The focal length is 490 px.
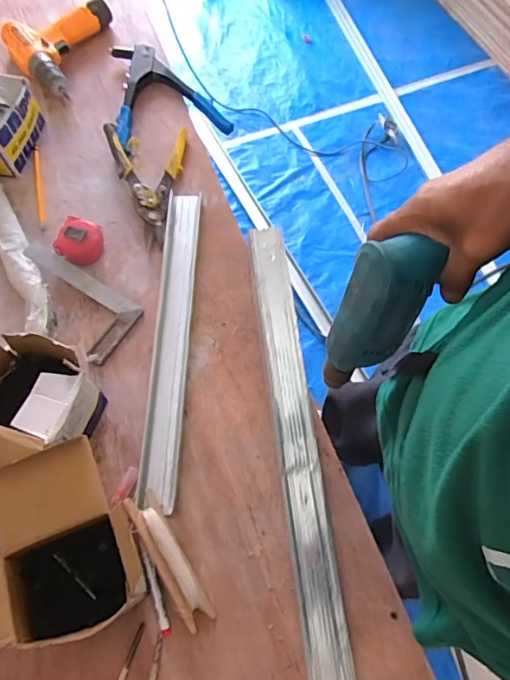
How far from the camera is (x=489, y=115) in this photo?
171.2 cm

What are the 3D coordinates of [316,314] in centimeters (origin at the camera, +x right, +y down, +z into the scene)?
(18.5, -7.6, 147.6)

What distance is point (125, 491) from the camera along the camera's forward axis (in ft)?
1.99

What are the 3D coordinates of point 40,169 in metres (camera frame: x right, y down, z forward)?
(-0.355, -0.282, 0.817)

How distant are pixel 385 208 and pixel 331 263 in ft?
0.85

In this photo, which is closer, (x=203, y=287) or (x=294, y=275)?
(x=203, y=287)

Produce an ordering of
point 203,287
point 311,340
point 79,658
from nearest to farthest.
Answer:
point 79,658 < point 203,287 < point 311,340

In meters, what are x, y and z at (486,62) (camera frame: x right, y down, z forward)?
(0.868, -1.040, 1.855)

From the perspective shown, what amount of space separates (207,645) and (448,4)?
90.45 inches

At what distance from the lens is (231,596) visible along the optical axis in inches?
22.57

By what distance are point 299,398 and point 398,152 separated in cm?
132.5

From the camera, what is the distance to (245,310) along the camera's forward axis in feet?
2.37

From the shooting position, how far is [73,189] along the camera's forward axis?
31.68 inches

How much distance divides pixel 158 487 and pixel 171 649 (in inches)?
6.88

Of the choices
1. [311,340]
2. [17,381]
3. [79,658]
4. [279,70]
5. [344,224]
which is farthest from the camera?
[279,70]

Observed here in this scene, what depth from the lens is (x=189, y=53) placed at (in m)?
2.10

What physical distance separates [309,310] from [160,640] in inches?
41.56

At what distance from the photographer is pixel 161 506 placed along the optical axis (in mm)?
604

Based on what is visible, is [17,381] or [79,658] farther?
[17,381]

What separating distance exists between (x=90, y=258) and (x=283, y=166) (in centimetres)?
112.0

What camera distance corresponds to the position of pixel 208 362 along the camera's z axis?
2.250 ft

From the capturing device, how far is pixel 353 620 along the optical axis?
561 millimetres

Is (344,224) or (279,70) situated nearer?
(344,224)
